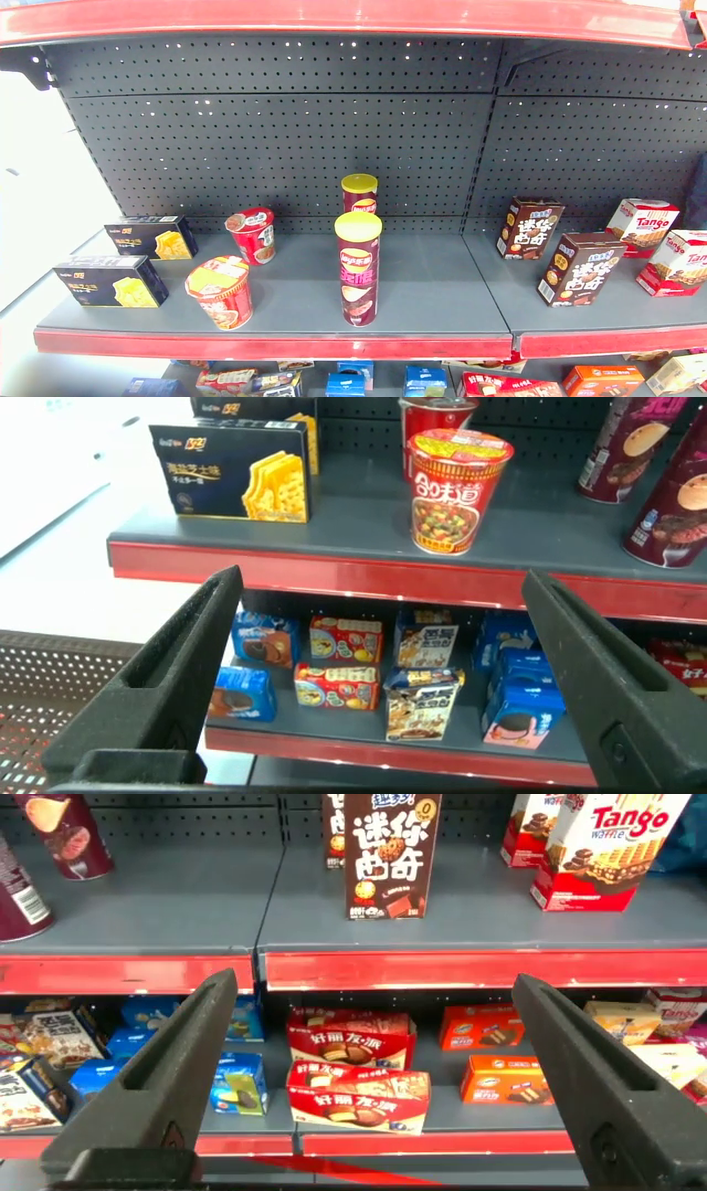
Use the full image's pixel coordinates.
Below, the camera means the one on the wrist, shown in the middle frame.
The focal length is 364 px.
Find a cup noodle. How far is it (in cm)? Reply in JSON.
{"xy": [456, 487], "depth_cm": 31.2}
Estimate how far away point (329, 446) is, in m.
0.579
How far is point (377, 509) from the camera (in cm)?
43.8
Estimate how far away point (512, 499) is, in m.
0.464
